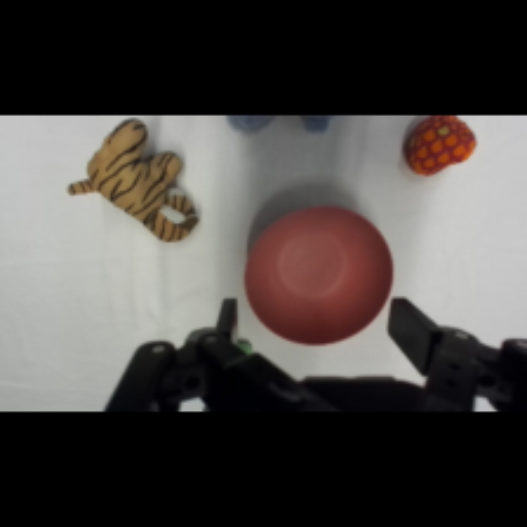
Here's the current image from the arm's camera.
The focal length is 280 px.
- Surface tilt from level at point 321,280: 2 degrees
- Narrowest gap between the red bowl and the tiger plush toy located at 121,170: 7.4 cm
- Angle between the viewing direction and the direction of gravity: 16 degrees
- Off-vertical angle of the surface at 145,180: 50 degrees
